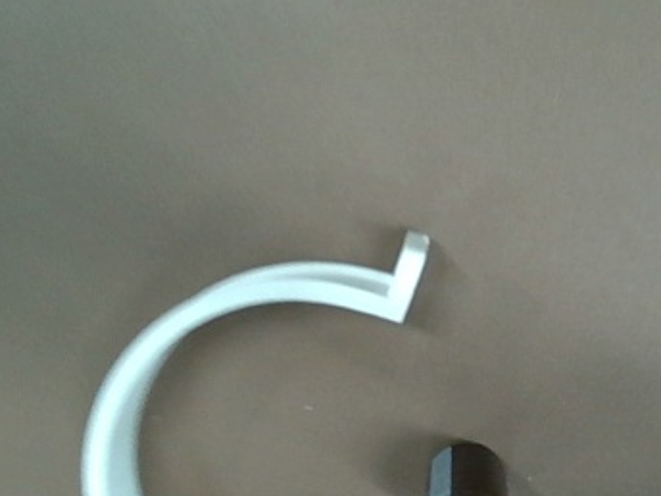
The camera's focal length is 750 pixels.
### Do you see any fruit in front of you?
No, I don't see any fruit.

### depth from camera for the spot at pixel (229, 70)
Approximately 26.3 cm.

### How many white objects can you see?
Just one.

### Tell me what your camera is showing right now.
I see a plain brownish-grey surface with a white curved piece lying on it, its upper end bent into a short tab. Near the bottom edge there is a dark object with a rounded top and a lighter grey side, partly cut off by the frame.

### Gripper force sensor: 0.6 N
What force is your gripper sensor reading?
0.6 N

